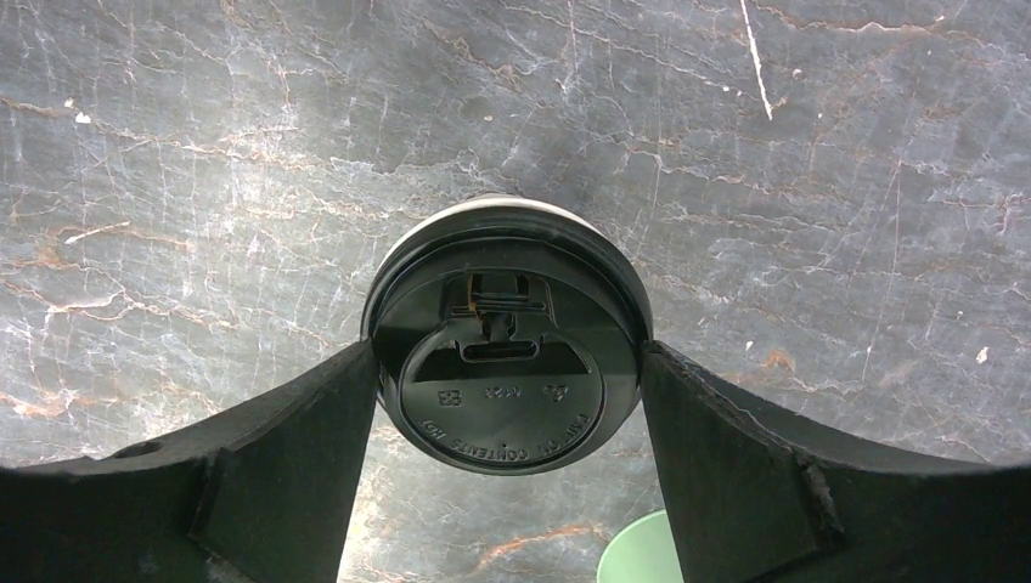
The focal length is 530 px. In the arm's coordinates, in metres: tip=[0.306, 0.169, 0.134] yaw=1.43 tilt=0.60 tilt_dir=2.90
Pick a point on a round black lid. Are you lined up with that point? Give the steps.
Round black lid: pixel (505, 363)
Where the gripper would land if it went straight down: (507, 352)
Error right in the picture ≈ -0.001 m
Error up in the picture ≈ -0.002 m
Picture right, in the arm's axes = (cos(yaw), sin(yaw)) = (cos(1.43), sin(1.43)) = (0.140, 0.990)
Picture up, in the arm's axes = (-sin(yaw), cos(yaw)) = (-0.990, 0.140)
Move = error right × picture right + error up × picture up = -0.001 × (0.140, 0.990) + (-0.002) × (-0.990, 0.140) = (0.002, -0.001) m
New position = tip + move = (0.306, 0.169) + (0.002, -0.001) = (0.308, 0.168) m
Length of the move = √(0.002² + (-0.001)²) = 0.002 m
Lined up (within 0.02 m)? 0.002 < 0.02, so yes
